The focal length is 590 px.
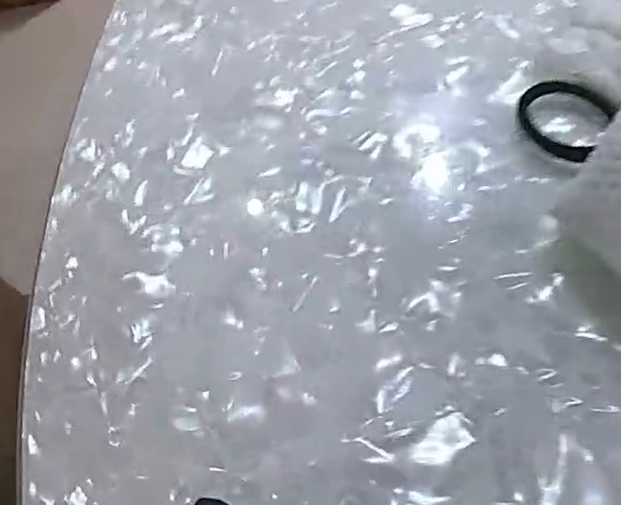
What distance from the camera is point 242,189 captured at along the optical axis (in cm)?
25.2

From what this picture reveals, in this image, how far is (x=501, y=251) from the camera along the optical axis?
214 mm

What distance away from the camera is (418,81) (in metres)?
0.269

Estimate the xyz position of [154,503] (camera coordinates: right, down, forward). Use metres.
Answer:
(-0.060, 0.085, 0.191)

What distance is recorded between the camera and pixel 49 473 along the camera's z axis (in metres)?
0.204

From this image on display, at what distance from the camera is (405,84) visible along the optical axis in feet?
0.880

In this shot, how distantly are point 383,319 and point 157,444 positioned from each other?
3.73 inches

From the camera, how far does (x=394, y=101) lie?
0.263 meters

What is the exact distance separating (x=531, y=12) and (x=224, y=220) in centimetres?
19.5

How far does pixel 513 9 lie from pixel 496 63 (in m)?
0.050

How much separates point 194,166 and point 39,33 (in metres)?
1.195

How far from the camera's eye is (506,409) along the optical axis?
183mm

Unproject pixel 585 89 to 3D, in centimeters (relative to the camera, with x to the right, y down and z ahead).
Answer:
(12.0, -7.8, 23.9)

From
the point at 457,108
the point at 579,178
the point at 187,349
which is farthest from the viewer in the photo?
the point at 457,108

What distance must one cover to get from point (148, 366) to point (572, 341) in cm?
15.8

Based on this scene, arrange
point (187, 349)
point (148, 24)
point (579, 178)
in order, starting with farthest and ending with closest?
1. point (148, 24)
2. point (187, 349)
3. point (579, 178)

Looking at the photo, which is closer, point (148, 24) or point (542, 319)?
point (542, 319)

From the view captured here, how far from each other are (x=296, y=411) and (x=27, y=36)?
4.378 ft

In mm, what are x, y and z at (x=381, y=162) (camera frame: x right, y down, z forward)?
(29, -38, 246)

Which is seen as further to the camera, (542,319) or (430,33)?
(430,33)

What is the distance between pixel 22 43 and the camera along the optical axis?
1.187 metres

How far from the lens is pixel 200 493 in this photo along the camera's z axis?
189 mm

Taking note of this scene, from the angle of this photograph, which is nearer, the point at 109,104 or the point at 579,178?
the point at 579,178
